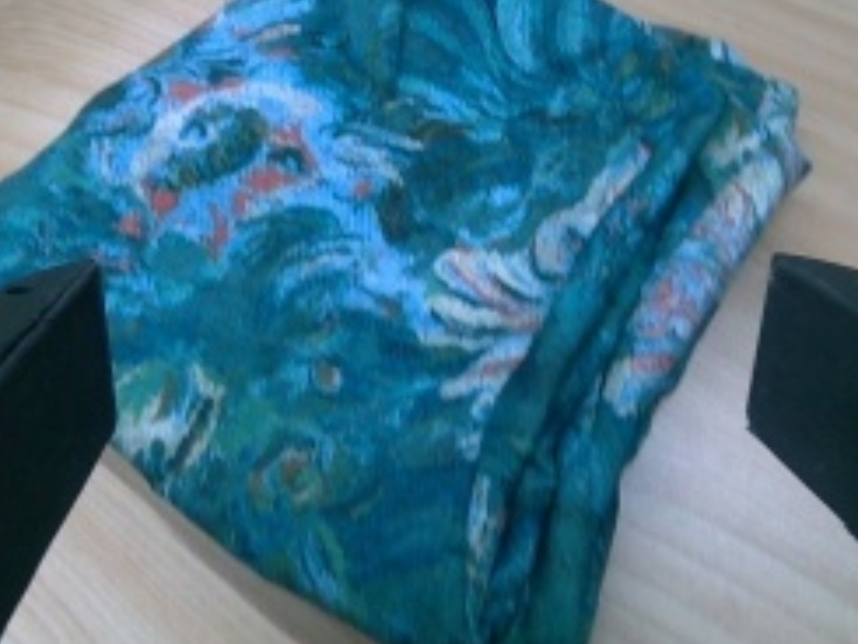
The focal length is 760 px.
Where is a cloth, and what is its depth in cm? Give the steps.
Position in the image: (414, 197)
Edge pixels: (197, 519), (596, 0)
Span in the image = √((596 − 197)² + (519 − 0)²) = 655 px
Actual span ≈ 19.2 cm
Distance = focal length × actual span ÷ span in the image = 760 × 19.2 ÷ 655 = 22.3 cm
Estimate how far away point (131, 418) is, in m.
0.195
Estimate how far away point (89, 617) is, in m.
0.184
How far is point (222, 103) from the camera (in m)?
0.237
